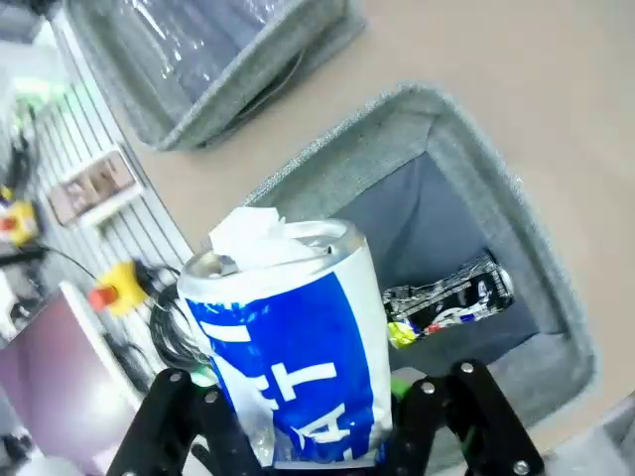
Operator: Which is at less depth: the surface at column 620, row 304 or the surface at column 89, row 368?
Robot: The surface at column 620, row 304
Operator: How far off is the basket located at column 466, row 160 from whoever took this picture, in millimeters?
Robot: Roughly 279 millimetres
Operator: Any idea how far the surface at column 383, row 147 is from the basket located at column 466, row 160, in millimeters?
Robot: Roughly 73 millimetres
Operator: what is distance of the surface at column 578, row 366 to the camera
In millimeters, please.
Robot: Roughly 236 millimetres
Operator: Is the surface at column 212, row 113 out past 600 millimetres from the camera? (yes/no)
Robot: No
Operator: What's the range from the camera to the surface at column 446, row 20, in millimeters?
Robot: Roughly 274 millimetres
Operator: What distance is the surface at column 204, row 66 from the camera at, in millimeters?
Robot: Roughly 330 millimetres
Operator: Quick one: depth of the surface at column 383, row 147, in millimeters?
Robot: Roughly 298 millimetres
